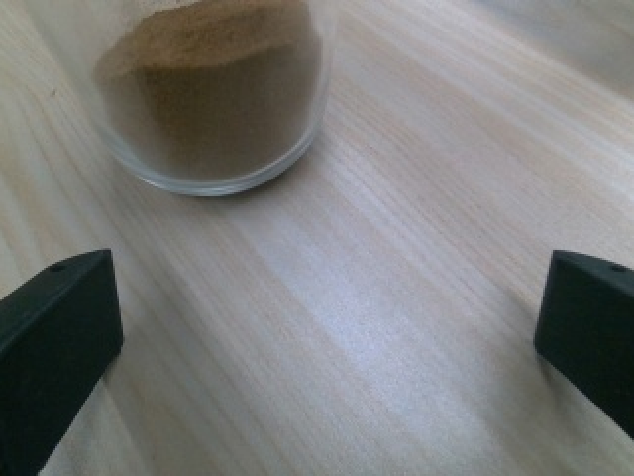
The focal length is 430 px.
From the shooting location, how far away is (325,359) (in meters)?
0.110

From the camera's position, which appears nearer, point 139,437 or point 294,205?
point 139,437

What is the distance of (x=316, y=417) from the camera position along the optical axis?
0.103 m

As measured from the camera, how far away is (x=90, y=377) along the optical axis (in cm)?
7.7

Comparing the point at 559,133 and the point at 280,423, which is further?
the point at 559,133

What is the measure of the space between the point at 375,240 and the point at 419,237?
0.042 ft

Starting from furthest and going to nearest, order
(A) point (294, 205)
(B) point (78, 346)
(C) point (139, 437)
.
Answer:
(A) point (294, 205) > (C) point (139, 437) > (B) point (78, 346)

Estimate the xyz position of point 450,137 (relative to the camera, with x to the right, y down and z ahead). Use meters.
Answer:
(0.044, -0.033, 0.147)

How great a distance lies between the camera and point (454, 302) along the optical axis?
0.119m

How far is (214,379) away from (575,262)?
82mm

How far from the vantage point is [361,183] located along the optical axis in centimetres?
13.6

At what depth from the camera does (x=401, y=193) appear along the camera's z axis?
135 mm

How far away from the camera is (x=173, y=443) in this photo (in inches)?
3.87

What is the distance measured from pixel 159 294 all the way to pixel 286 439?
1.96 inches

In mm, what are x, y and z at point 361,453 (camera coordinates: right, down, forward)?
(10, 50, 101)

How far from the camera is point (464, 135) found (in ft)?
0.486

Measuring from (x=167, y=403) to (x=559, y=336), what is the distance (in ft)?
0.286
